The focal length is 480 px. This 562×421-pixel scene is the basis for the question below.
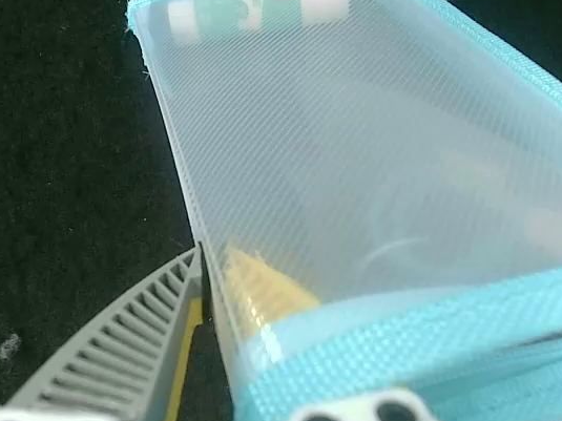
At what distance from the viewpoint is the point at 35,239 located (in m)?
0.199

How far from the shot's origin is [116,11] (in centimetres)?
20.9

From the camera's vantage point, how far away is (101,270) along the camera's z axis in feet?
0.659

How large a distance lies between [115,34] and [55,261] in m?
0.103

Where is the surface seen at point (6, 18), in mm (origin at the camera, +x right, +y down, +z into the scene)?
(-120, -84, 203)

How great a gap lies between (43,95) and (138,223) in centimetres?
6.9

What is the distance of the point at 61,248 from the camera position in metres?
0.199

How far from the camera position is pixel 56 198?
20.1 centimetres

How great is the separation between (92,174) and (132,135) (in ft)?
0.079

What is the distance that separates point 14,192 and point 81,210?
3.0 centimetres

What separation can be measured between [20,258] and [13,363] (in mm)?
42

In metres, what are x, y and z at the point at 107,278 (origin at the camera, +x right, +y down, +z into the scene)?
(-0.073, 0.029, 0.201)

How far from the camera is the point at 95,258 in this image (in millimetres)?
201

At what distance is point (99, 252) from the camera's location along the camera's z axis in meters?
0.201

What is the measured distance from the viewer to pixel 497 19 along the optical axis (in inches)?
9.02

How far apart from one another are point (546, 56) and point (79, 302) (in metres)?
0.241

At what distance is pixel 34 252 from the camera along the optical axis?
0.198 metres

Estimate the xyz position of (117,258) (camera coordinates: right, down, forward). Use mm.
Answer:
(-70, 21, 202)
